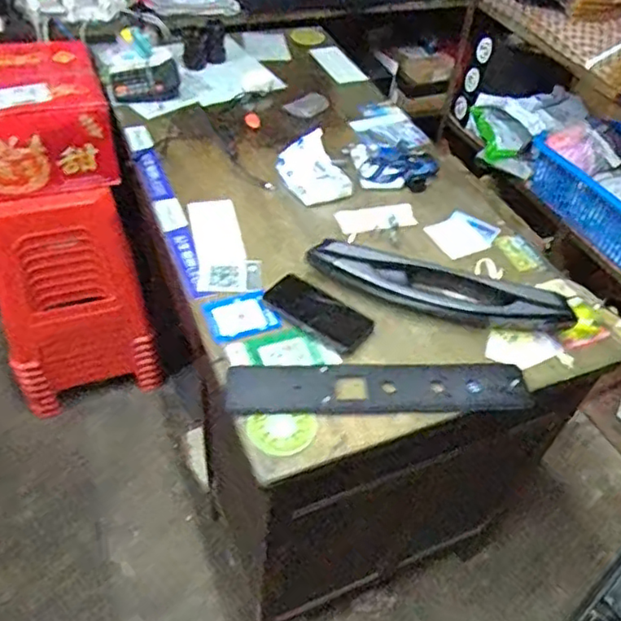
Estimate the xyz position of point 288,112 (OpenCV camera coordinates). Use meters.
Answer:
(-0.049, -0.441, 1.357)

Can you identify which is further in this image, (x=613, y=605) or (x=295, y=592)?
(x=295, y=592)

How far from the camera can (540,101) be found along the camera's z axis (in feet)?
6.771

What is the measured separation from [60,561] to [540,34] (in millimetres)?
1906

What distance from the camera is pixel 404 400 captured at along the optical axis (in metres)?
0.818

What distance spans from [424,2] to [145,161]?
4.245 ft

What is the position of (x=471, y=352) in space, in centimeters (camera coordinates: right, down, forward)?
(23.7, 6.1, 88.8)

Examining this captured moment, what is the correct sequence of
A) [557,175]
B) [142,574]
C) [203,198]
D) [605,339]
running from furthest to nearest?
1. [557,175]
2. [142,574]
3. [203,198]
4. [605,339]

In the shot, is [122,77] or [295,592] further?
[122,77]

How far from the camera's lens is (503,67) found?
80.07 inches

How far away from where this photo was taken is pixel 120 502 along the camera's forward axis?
164.3cm

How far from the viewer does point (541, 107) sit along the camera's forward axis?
6.774 feet

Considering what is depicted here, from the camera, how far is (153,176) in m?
1.190

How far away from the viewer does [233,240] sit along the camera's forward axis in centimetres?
102.0

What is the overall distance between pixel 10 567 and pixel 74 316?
62.0 centimetres

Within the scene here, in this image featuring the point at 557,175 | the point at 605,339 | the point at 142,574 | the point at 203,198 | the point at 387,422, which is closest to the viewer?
the point at 387,422

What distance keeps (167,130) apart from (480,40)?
52.03 inches

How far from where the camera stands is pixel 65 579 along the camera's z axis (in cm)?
144.4

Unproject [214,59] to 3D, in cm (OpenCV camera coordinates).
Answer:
(-25.2, -66.0, 160.3)

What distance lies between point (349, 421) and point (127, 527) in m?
1.085

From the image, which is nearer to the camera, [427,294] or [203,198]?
[427,294]

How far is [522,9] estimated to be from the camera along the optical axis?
72.89 inches

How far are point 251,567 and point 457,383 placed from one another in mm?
822
